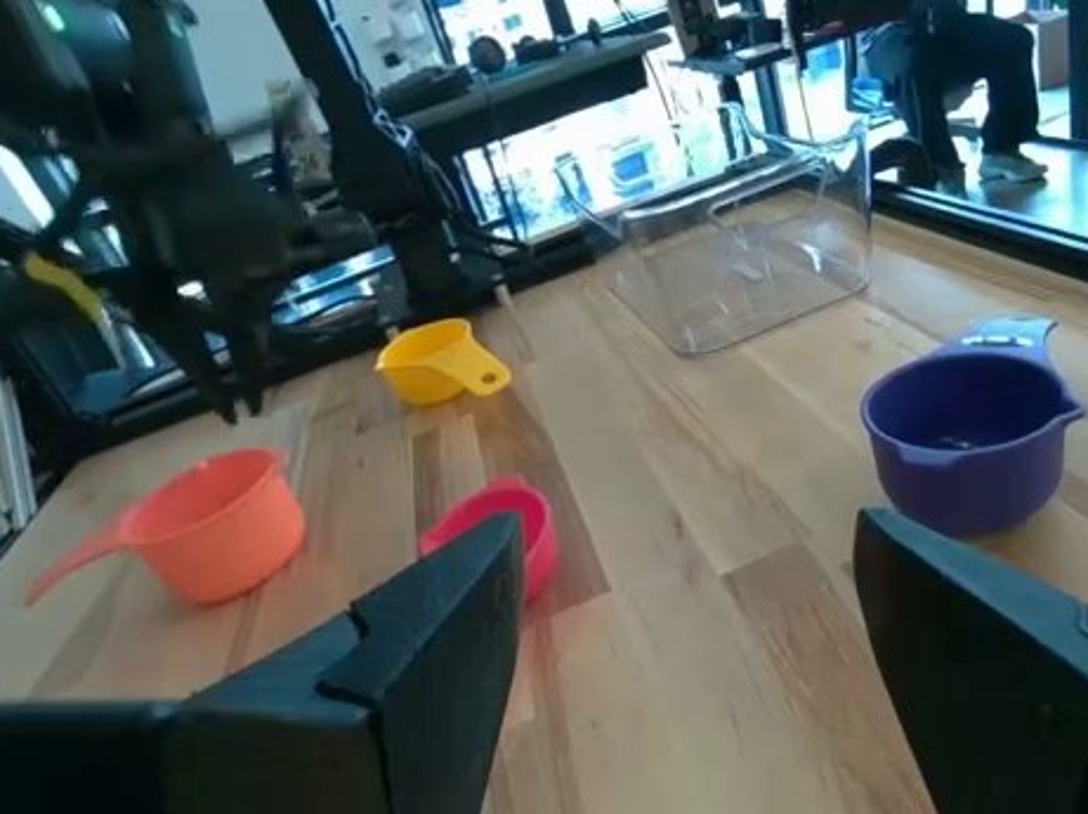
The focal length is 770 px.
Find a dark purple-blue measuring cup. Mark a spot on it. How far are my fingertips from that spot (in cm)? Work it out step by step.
Where the fingertips would meet: at (703, 543), depth: about 10.9 cm
Dark purple-blue measuring cup: at (971, 411), depth: about 33.3 cm
Ahead = object depth - fingertip depth = 33.3 - 10.9 = 22.4 cm
Right of the fingertips: about 13.9 cm
Down from the fingertips: about -1.9 cm
Straight-line distance = sqrt(ahead^2 + right^2 + down^2) = sqrt(22.4^2 + 13.9^2 + (-1.9)^2) = 26.4 cm
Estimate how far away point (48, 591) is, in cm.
48.8
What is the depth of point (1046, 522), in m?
0.30
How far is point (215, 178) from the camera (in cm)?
35.2
